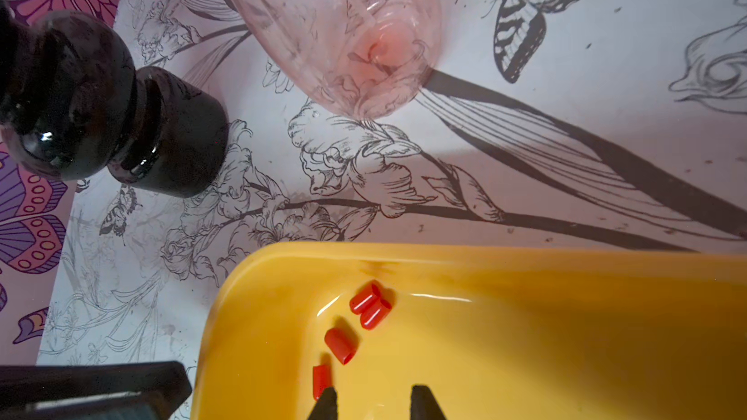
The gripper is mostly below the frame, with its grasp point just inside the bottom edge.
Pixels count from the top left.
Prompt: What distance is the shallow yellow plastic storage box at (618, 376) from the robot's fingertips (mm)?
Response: Distance from the claw tips to the shallow yellow plastic storage box at (618, 376) is estimated at 94 mm.

